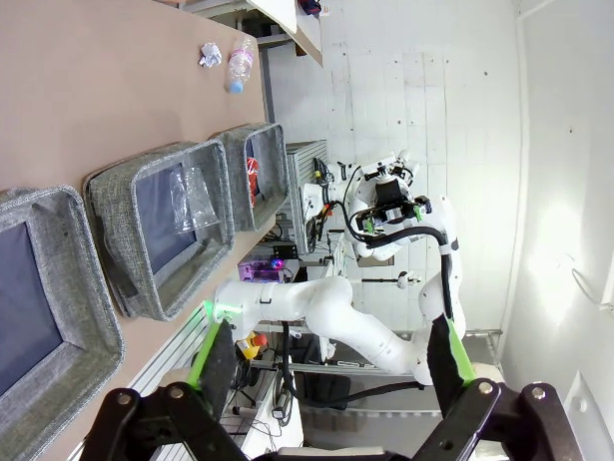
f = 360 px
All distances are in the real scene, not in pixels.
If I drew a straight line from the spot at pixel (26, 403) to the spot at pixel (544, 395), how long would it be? roughly 0.46 m
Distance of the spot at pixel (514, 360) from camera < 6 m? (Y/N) Y
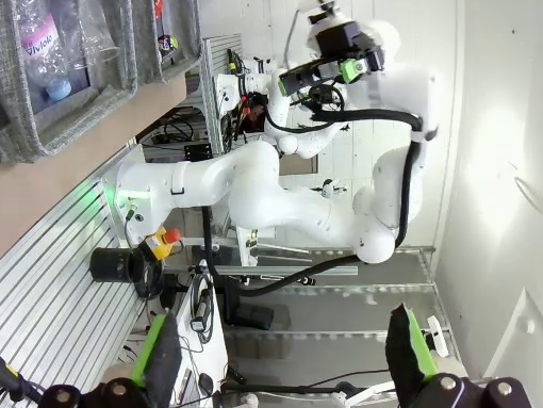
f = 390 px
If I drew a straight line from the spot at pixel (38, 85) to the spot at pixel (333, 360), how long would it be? roughly 3.09 m
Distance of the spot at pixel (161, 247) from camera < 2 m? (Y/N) Y
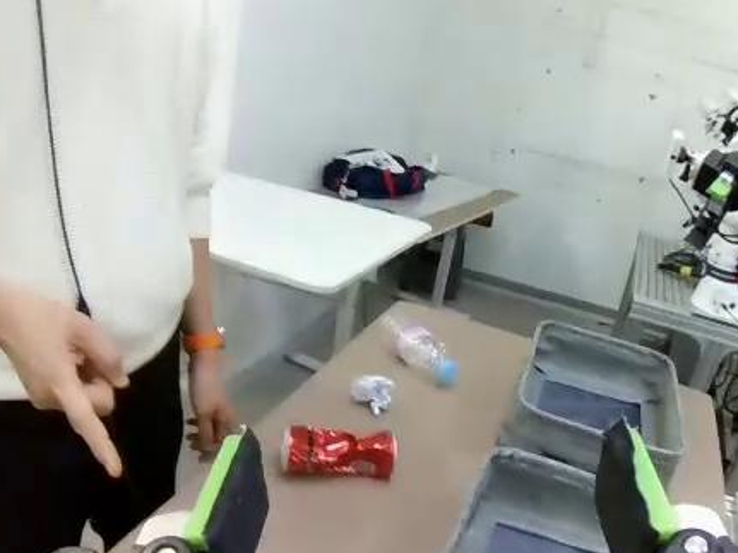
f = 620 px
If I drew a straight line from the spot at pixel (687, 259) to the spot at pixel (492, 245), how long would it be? roughly 1.74 m
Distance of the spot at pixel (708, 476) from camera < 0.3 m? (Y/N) N
